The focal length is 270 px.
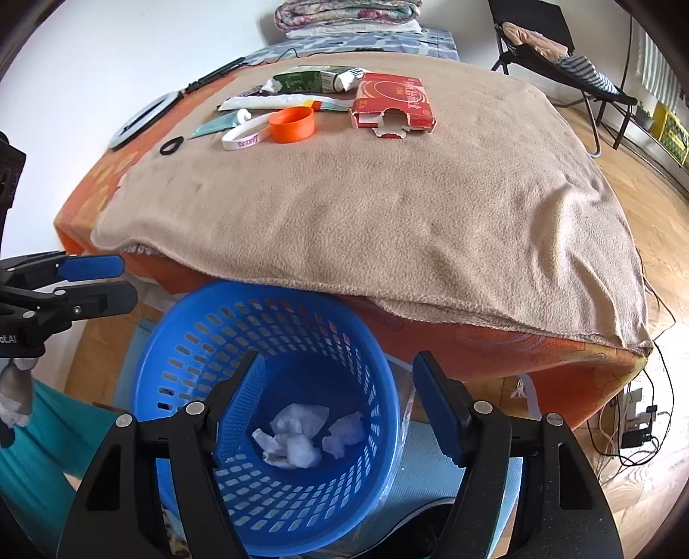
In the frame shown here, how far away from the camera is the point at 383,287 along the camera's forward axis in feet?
0.473

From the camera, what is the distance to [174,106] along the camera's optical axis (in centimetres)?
45.9

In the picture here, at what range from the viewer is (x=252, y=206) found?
18.7 cm

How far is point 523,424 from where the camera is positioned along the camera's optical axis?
63 mm

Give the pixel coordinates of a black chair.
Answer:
(535, 17)

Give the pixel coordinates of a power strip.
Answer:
(632, 412)

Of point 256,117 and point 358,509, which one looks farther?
point 256,117

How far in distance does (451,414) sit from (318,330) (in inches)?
8.11

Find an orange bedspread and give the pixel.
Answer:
(538,357)

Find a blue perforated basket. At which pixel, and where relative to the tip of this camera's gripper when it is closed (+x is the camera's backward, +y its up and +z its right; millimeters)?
(206, 296), offset (-92, 27, -122)

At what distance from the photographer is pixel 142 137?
0.396 metres

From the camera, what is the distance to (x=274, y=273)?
0.162m

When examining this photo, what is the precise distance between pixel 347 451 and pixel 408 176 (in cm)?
34.0

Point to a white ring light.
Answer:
(142, 118)

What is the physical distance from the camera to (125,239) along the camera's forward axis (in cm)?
20.5

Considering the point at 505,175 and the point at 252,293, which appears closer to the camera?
the point at 505,175

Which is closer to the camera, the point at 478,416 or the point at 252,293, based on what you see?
the point at 478,416

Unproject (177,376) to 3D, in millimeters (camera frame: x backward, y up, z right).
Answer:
(-232, -97, -172)

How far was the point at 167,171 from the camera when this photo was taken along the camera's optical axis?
0.803ft

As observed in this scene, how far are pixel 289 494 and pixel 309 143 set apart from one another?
37.5 centimetres

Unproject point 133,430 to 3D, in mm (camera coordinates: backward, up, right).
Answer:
(-54, -45, -64)

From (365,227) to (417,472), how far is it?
0.361 m

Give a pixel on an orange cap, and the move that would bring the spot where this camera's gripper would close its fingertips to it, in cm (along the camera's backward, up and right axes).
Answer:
[293,125], offset (-7.4, 18.0, -4.2)
